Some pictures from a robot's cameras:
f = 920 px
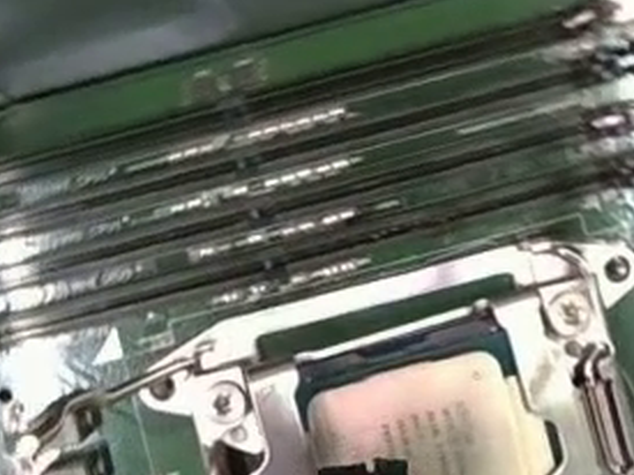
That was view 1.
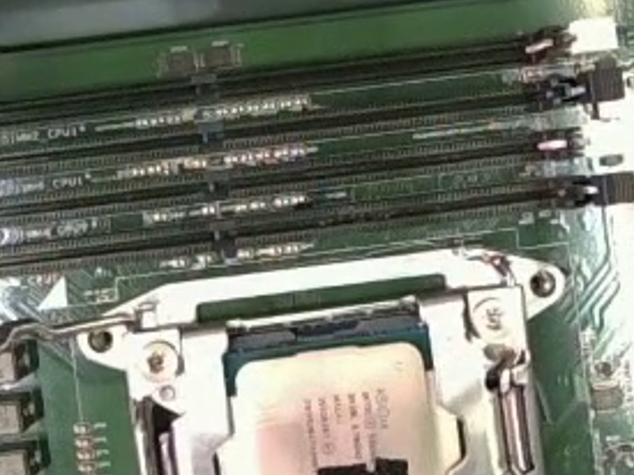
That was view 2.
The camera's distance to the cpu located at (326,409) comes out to 19.0 cm.
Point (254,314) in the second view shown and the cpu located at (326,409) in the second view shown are 2.4 cm apart.
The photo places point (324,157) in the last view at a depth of 19.3 cm.
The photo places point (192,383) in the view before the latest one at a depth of 18.5 cm.
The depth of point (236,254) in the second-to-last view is 18.5 cm.
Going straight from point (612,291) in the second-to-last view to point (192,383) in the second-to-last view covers 8.6 cm.
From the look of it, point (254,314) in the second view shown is 19.4 cm from the camera.
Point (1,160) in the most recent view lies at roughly 19.1 cm from the camera.
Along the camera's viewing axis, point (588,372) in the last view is 19.9 cm out.
